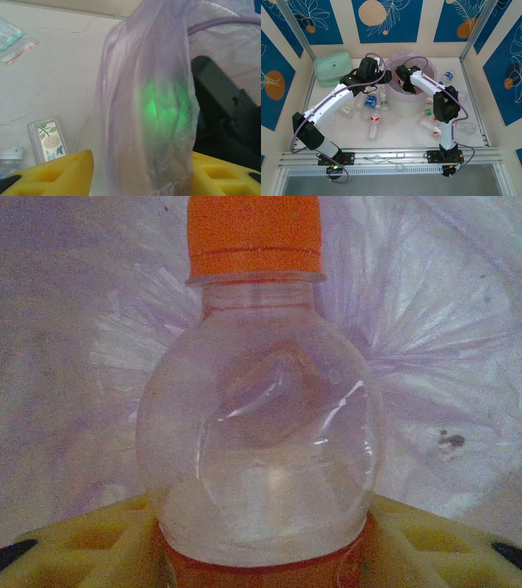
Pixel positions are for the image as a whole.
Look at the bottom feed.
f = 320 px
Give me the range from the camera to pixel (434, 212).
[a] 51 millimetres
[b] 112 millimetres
b
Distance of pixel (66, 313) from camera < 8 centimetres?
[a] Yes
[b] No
b
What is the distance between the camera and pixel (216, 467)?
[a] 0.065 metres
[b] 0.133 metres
a
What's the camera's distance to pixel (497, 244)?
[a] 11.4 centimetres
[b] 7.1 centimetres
a
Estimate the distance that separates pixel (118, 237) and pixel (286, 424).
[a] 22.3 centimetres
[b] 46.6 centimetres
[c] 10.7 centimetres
c
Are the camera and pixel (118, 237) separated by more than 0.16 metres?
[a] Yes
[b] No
b
